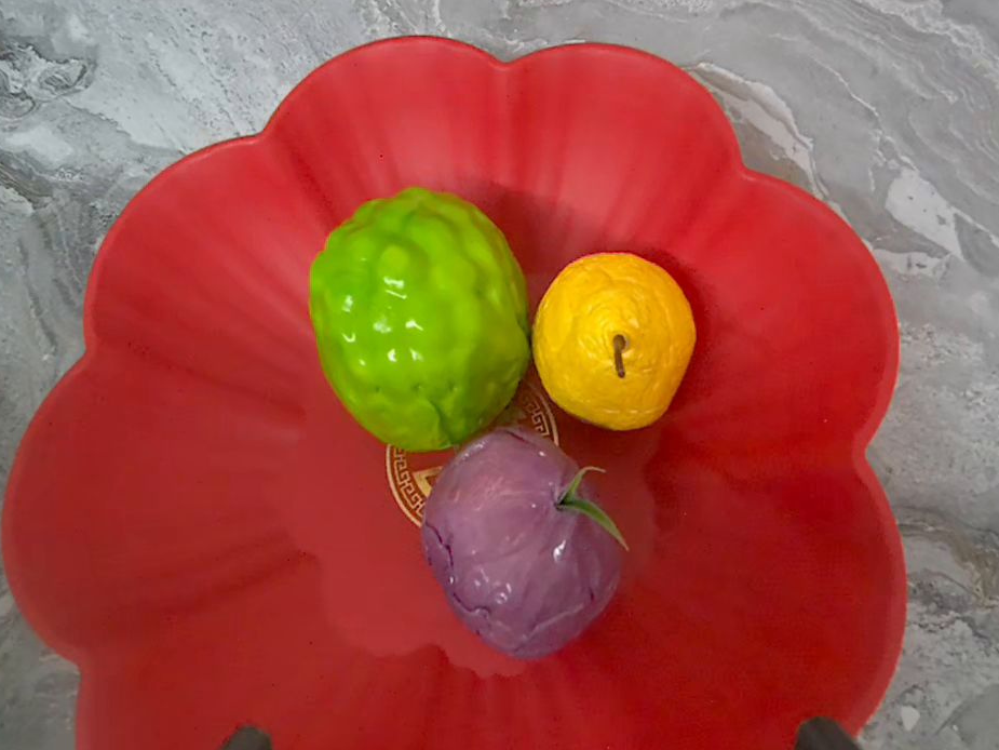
**Question:** Which has the shorter real-world length, the red flower-shaped dish at [211, 444] or the purple round fruit at [518, 544]?
**Answer:** The purple round fruit.

**Question:** If the small yellow fruit at [613, 342] stays put, which way does the bumpy lime-green ball go to reach it, right or left?
**Answer:** Right.

**Question:** On the screen, to get to the purple round fruit at [518, 544], which vertical direction does the small yellow fruit at [613, 342] need to take?
**Answer:** Down.

